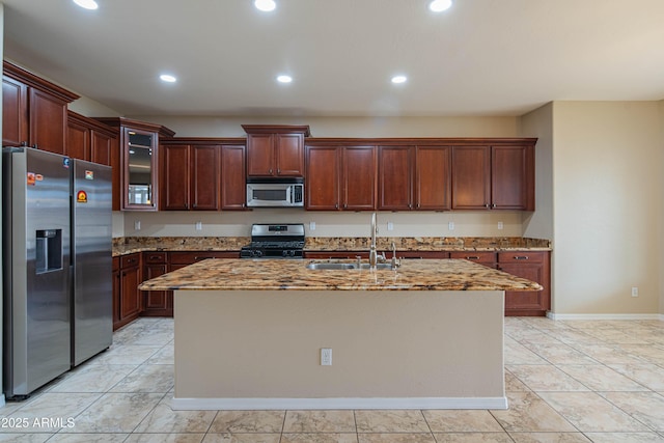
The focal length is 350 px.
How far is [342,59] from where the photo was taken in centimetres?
316

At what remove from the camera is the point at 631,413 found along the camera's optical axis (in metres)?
2.26

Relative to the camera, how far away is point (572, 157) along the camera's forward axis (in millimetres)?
4336

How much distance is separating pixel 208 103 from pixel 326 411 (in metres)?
3.77

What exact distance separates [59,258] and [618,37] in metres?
4.78

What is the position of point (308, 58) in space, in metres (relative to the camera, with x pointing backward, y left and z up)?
(-3.15, 0.21, 1.48)

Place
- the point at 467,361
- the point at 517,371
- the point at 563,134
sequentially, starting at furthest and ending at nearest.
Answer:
the point at 563,134, the point at 517,371, the point at 467,361

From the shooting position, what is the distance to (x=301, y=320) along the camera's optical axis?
2.30 meters

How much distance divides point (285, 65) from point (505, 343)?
11.4ft

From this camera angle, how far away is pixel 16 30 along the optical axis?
269 cm

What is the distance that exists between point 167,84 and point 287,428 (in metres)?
3.54

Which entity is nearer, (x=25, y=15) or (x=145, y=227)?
(x=25, y=15)

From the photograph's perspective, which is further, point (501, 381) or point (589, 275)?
point (589, 275)

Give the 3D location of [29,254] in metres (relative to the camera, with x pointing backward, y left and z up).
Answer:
(-2.41, 2.10, -0.23)

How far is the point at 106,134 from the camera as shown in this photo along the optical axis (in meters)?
4.07

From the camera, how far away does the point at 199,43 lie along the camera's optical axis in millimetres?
2865

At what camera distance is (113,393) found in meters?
2.52

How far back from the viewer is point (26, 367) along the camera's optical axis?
2.39 metres

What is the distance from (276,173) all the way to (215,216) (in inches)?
46.4

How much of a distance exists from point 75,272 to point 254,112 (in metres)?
2.89

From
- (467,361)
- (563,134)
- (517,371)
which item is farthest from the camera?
(563,134)

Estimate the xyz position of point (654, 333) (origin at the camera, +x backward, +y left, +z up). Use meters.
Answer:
(-3.81, -3.54, -1.23)

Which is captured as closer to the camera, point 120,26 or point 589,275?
point 120,26
